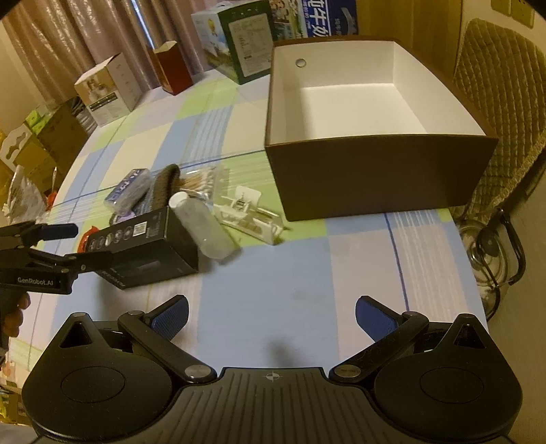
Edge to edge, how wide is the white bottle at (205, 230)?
Around 1.4 inches.
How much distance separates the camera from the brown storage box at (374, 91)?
Around 16.7 inches.
